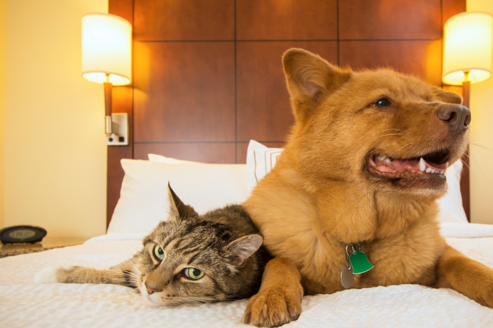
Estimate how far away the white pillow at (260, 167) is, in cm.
243.2
